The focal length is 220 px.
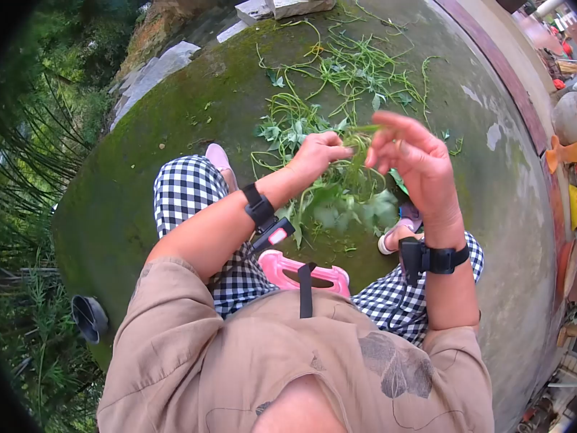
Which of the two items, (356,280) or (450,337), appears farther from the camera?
(356,280)

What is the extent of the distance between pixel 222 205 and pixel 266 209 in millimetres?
64

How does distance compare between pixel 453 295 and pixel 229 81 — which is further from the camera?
pixel 229 81

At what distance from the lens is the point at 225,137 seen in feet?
2.81

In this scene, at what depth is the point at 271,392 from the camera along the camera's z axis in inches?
5.94

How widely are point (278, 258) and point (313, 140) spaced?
487mm

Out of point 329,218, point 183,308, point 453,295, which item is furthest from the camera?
point 329,218

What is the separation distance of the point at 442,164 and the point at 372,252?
2.194ft

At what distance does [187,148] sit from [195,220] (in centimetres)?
72.5

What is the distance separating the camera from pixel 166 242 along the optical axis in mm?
271

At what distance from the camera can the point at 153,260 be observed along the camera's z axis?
24.7 cm

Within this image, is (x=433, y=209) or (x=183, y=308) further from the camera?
(x=433, y=209)

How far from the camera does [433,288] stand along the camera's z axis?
27.2 cm

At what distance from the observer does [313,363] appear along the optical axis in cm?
19.1

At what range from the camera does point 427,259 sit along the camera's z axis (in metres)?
0.27

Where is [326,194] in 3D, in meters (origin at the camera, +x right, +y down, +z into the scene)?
(0.084, -0.049, 0.490)

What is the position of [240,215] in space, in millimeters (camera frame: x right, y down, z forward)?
(-67, -1, 306)

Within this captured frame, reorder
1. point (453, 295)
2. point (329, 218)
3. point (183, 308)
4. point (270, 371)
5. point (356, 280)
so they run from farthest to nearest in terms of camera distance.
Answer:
point (356, 280)
point (329, 218)
point (453, 295)
point (183, 308)
point (270, 371)

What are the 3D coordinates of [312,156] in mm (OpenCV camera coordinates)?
(36, -94, 336)

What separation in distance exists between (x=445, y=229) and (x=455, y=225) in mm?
16

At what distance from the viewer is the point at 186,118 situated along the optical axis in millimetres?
857

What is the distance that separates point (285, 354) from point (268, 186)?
0.743ft

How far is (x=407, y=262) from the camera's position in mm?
284
